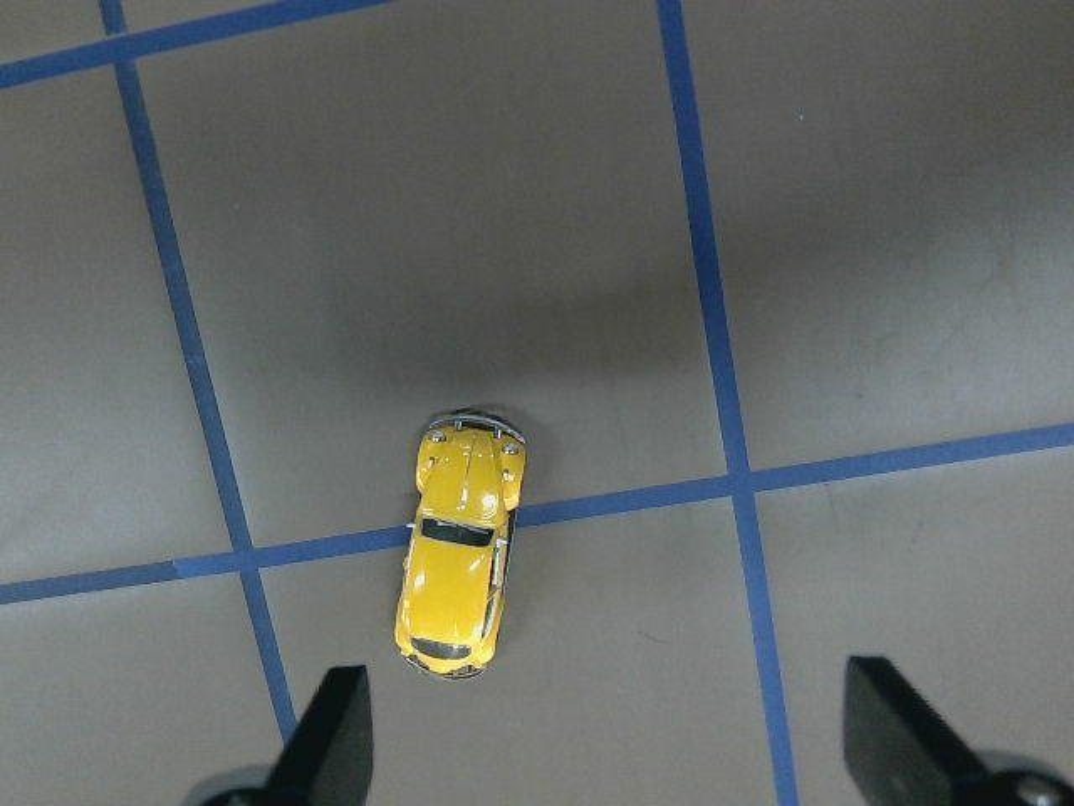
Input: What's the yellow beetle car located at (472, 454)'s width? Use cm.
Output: 4.2 cm.
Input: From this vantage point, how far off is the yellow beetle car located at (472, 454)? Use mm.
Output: 339 mm.
